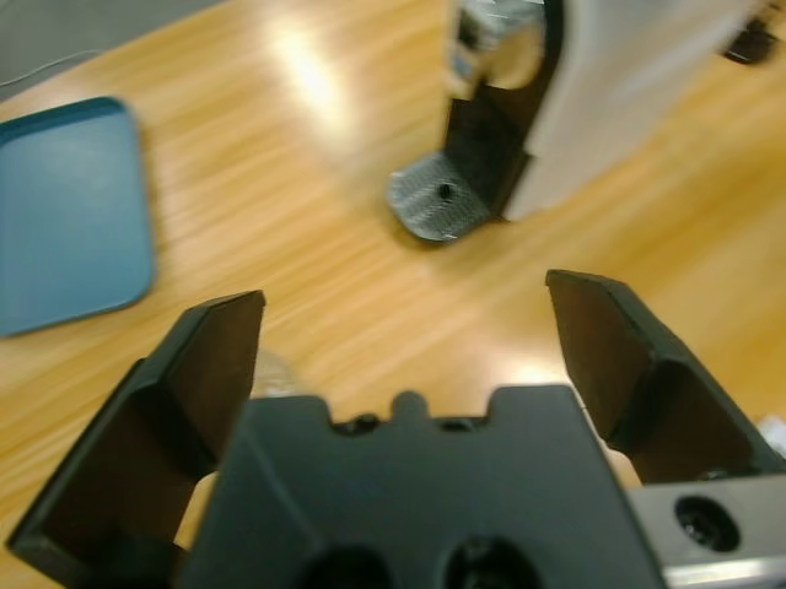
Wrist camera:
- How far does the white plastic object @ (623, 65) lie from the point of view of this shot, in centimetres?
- 21.8 centimeters
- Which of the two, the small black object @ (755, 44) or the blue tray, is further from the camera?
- the small black object
